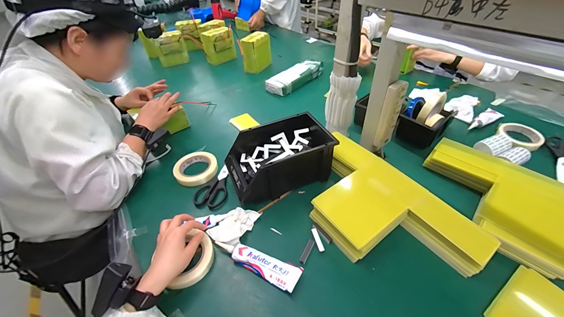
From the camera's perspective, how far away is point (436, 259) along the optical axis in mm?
477

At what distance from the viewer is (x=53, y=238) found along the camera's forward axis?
0.621 meters

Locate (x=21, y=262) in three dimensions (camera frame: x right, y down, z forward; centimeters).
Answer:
(-69.3, 27.7, 64.5)

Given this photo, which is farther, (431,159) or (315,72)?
(315,72)

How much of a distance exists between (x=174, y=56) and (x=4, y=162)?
945mm

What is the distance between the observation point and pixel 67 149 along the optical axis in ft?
1.638

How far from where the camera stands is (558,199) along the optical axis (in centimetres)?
49.8

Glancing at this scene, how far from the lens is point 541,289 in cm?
42.8

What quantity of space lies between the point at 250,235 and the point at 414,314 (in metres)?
0.331

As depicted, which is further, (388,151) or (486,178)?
(388,151)

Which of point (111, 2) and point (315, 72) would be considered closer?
point (111, 2)

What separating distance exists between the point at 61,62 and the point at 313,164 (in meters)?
0.661

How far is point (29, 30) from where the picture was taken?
525 millimetres

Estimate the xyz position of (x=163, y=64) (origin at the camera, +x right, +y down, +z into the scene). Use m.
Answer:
(-0.617, -0.488, 1.261)

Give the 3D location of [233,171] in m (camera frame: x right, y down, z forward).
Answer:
(-0.122, 0.032, 0.604)

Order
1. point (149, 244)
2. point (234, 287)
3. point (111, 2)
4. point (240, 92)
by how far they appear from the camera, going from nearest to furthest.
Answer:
point (234, 287) → point (149, 244) → point (111, 2) → point (240, 92)

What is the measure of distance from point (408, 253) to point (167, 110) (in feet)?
2.439

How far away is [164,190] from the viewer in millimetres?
621

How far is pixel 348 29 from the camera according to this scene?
0.541 m

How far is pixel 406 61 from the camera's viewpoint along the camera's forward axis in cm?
99.6

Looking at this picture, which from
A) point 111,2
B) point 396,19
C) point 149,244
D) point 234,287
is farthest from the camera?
point 111,2

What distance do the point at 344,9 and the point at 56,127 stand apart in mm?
645

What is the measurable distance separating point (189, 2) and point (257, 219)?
225.0cm
